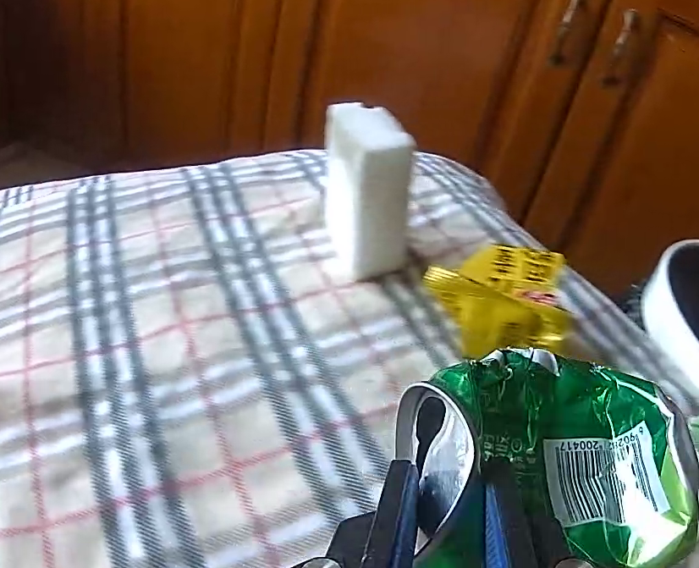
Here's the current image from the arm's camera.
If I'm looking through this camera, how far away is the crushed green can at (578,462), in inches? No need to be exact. 5
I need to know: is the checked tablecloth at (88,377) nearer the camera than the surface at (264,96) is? yes
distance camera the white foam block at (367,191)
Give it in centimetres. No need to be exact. 24
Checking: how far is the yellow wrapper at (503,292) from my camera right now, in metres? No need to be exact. 0.22
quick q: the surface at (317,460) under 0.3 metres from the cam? yes
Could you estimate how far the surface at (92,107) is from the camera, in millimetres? 1037
